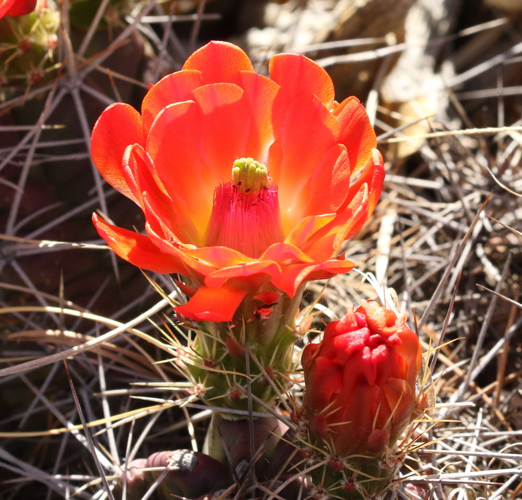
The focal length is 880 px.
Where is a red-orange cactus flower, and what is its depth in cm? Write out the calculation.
Location: (239, 177)
Edge pixels: (110, 184), (381, 167)
Apparent size = √((381 − 110)² + (184 − 167)²) = 272 px
Real size ≈ 5.0 cm
Depth = focal length × real size / apparent size = 880 × 5.0 / 272 = 16.2 cm
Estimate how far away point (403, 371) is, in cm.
14.6
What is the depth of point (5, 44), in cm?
19.1
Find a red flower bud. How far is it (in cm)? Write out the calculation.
Location: (362, 381)
Edge pixels: (346, 455), (378, 305)
Apparent size = √((378 − 346)² + (455 − 305)²) = 153 px
Real size ≈ 2.5 cm
Depth = focal length × real size / apparent size = 880 × 2.5 / 153 = 14.4 cm
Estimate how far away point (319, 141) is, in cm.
16.3
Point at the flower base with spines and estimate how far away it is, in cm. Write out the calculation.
Location: (230, 356)
Edge pixels: (196, 387), (301, 293)
Apparent size = √((301 − 196)² + (387 − 293)²) = 141 px
Real size ≈ 2.6 cm
Depth = focal length × real size / apparent size = 880 × 2.6 / 141 = 16.2 cm
